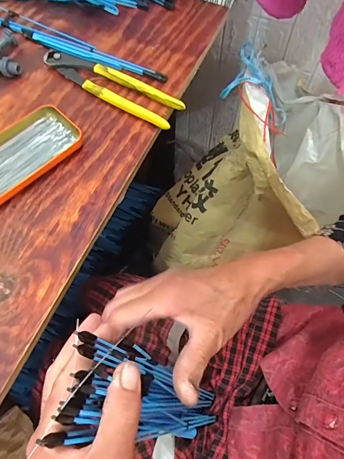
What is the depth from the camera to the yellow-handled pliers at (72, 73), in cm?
45.0
